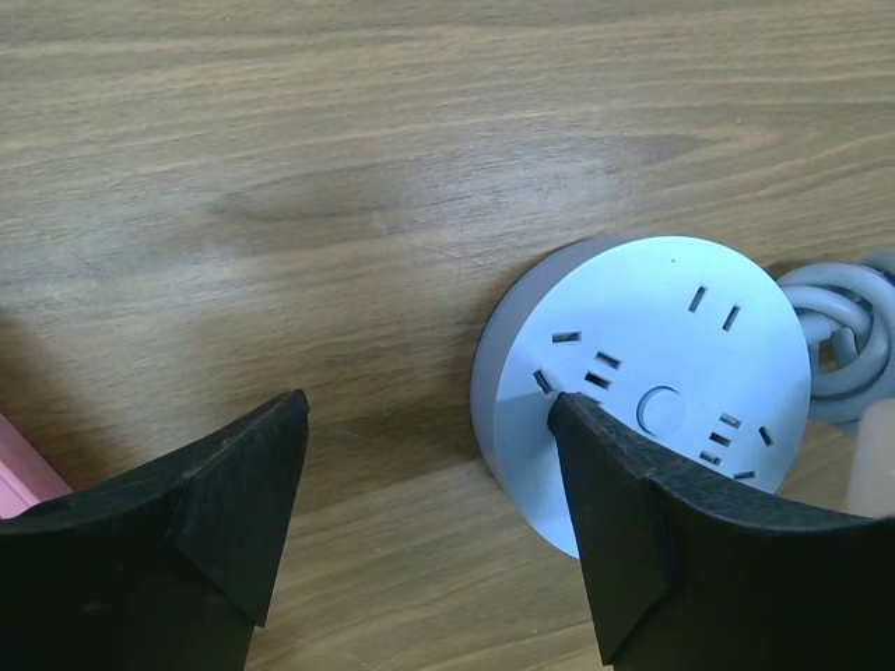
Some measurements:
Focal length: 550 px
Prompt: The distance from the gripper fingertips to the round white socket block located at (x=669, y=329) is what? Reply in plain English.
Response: Approximately 7.0 centimetres.

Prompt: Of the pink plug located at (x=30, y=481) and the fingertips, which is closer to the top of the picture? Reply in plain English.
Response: The fingertips are nearer the top of the picture than the pink plug located at (x=30, y=481).

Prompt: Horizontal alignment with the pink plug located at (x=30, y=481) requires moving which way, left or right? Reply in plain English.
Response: I'm going with left.

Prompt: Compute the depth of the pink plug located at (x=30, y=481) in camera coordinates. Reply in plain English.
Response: Estimated at 12.4 centimetres.

